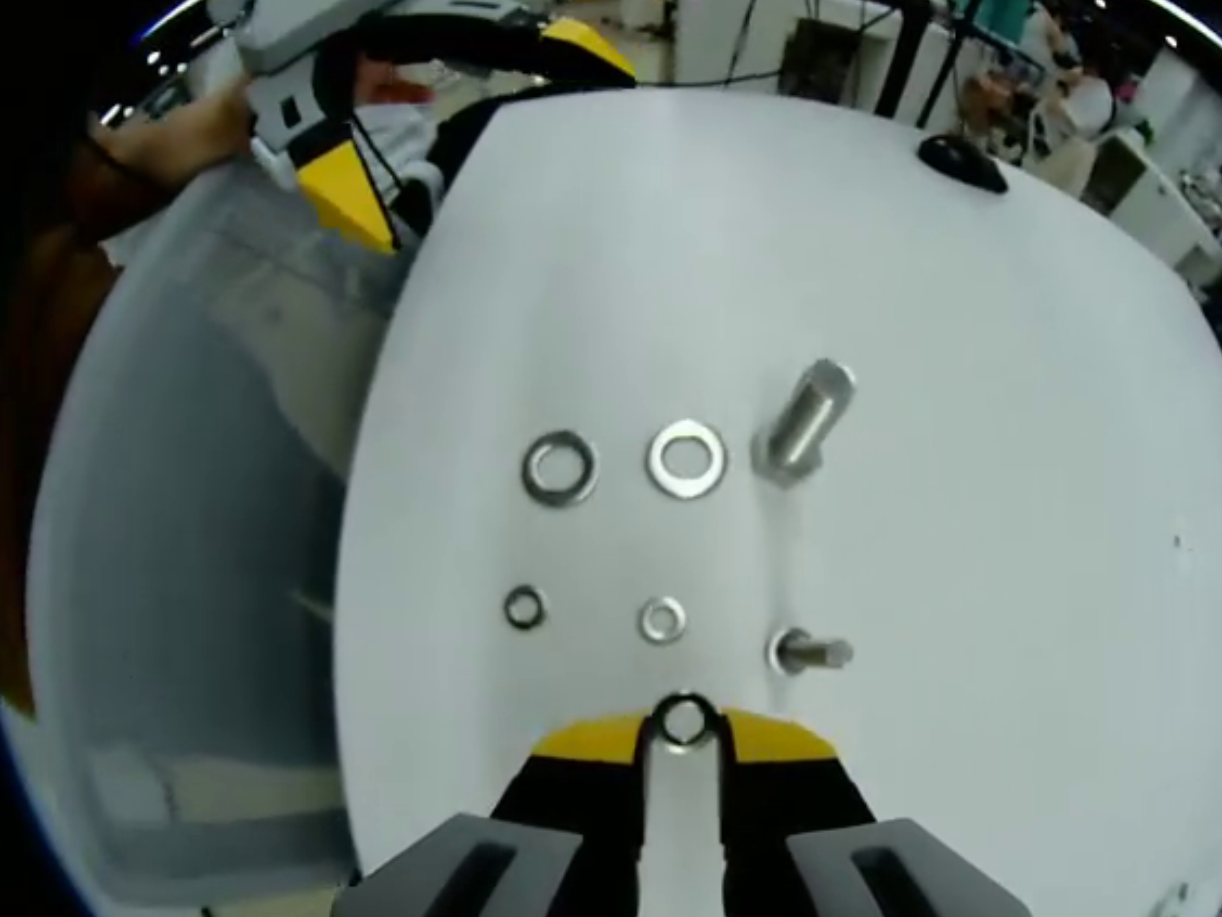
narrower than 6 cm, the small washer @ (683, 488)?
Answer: Yes
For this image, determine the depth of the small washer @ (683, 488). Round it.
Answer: Approx. 0.20 m
